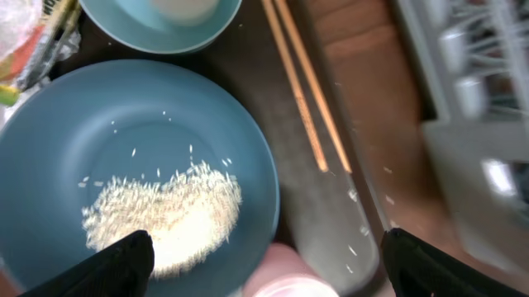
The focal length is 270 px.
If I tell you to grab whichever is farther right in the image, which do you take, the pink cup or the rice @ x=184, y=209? The pink cup
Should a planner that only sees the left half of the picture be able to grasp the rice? Yes
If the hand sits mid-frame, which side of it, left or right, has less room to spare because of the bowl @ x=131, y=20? Left
